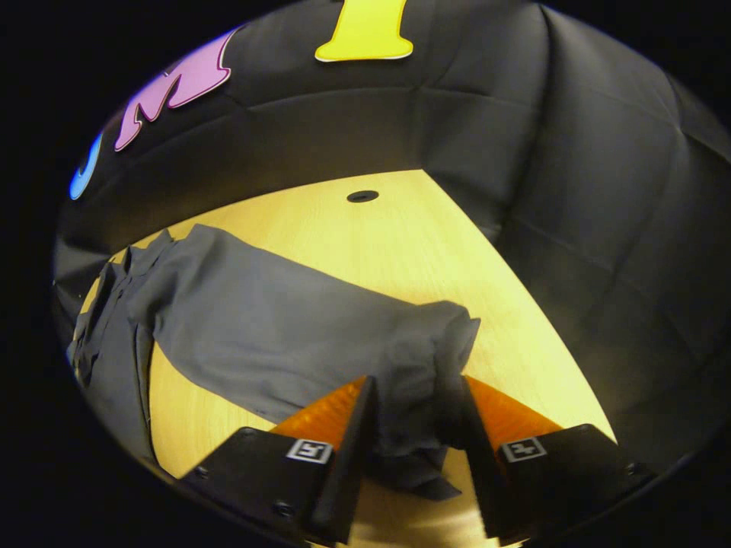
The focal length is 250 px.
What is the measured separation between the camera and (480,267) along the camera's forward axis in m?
0.21

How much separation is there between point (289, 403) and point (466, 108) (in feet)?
1.83

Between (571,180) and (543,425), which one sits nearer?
(543,425)

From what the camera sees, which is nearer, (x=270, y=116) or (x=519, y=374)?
(x=519, y=374)

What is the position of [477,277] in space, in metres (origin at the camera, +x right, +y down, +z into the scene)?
(0.098, 0.003, 0.200)

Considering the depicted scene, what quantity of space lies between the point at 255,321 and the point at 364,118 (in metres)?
0.43

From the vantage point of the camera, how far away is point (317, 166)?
0.46 meters

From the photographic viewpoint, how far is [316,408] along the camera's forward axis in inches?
3.72

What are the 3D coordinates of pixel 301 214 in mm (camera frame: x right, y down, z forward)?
(-104, -107, 373)

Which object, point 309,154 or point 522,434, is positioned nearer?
point 522,434

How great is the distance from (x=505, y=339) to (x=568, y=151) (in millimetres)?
398

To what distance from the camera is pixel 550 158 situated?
0.30 metres

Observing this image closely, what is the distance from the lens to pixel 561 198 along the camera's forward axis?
310 millimetres

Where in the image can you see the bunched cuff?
(416, 411)

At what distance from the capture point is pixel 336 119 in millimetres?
371

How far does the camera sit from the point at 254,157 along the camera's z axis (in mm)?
412

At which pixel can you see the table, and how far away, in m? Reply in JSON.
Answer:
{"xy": [379, 244], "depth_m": 0.264}

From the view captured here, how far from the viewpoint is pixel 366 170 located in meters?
0.49

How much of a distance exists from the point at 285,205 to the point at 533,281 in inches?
20.79
